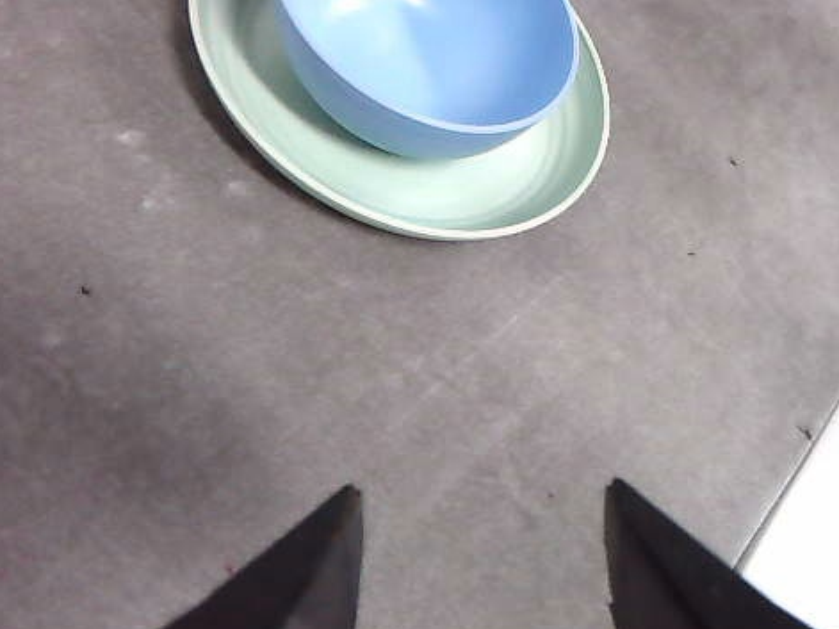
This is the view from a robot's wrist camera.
### How far does the hand have to reach forward to get level with the green plate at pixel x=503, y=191?
About 27.7 cm.

### what in-plane offset gets the end effector aligned with the blue bowl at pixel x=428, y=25 in the wrist cam view
Left: 3.1 cm, up: 6.4 cm.

### How far apart sideways are the gripper tips and the green plate, and in what direction?
Right: 0.7 cm.

